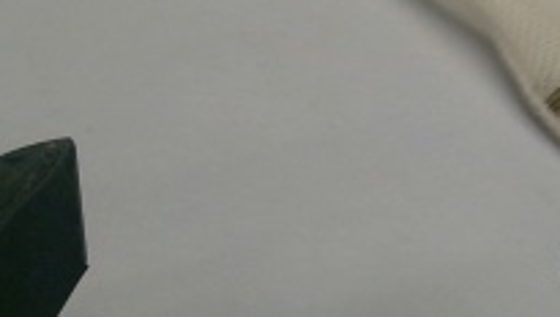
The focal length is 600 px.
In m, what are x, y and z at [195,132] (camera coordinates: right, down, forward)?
(-0.035, -0.011, 0.243)

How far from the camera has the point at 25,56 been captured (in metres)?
0.27

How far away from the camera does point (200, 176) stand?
0.23 m

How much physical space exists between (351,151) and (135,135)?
88mm

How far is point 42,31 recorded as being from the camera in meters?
0.28

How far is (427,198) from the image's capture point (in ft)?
0.76

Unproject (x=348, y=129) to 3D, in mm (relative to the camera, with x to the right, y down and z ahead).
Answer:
(29, -12, 252)

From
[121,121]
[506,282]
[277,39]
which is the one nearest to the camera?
[506,282]

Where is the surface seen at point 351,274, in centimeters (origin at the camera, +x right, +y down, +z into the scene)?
(2.4, 3.9, 20.4)

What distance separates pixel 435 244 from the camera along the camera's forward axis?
0.708ft

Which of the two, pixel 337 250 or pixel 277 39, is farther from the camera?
pixel 277 39

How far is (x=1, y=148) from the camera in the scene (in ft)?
0.75

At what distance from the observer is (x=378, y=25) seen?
30.5 cm

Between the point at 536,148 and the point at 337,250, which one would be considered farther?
the point at 536,148

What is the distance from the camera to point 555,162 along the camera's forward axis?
0.25 m

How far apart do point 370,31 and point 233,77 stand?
7.9cm

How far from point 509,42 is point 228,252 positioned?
18.9 centimetres

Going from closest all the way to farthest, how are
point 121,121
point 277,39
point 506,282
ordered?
point 506,282 → point 121,121 → point 277,39

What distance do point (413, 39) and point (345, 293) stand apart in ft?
0.50

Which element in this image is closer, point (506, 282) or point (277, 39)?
point (506, 282)

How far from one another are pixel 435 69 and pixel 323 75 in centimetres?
5.5

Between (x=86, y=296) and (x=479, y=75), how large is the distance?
0.20 m

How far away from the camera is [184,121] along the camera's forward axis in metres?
0.25
